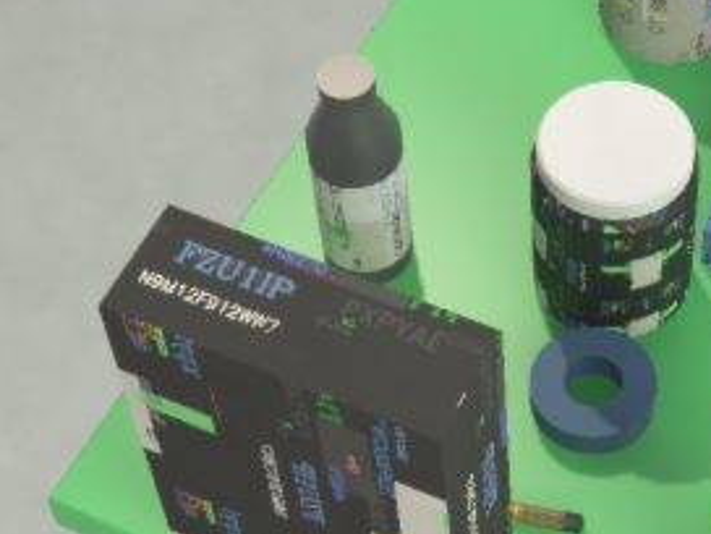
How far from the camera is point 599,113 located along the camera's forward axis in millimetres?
1111

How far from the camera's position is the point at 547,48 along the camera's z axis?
1303 mm

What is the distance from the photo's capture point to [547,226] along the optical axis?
1120 millimetres

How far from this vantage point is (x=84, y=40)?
2.492 meters

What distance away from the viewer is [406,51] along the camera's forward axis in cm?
131.0

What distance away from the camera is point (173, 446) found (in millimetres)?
1040

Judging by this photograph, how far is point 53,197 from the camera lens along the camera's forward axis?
2367 mm
